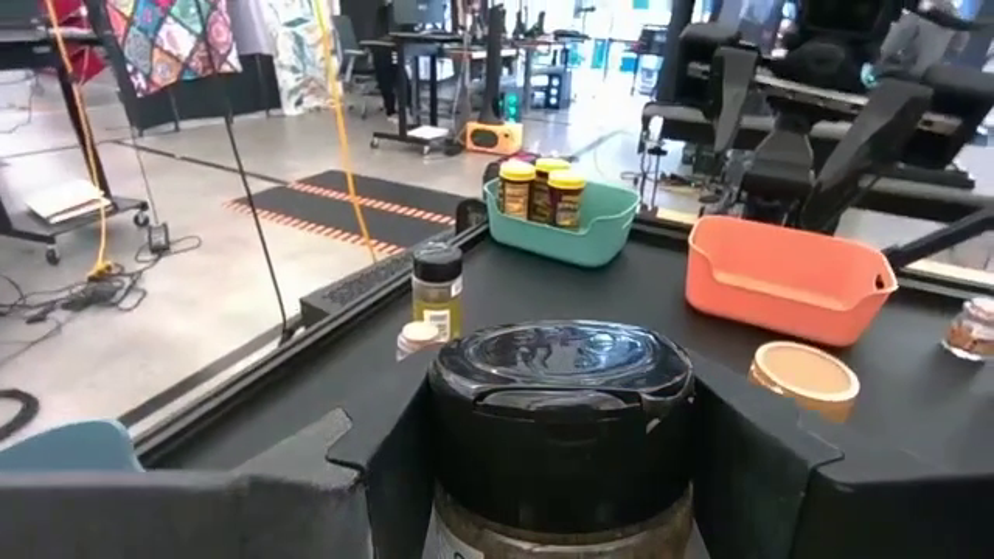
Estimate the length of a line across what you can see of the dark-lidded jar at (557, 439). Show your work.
Physical size ≈ 4.3 cm
Endpoints: (435, 439), (695, 439)
Apparent size = 695 - 435 = 260 px
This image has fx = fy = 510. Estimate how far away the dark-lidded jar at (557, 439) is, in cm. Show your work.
Depth = focal length * physical size / apparent size = 510 * 4.3 / 260 = 8.4 cm
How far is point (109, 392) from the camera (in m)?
1.667
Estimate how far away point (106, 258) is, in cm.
249.2
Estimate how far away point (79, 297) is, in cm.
215.6
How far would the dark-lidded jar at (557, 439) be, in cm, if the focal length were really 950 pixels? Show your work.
Depth = focal length * physical size / apparent size = 950 * 4.3 / 260 = 15.7 cm
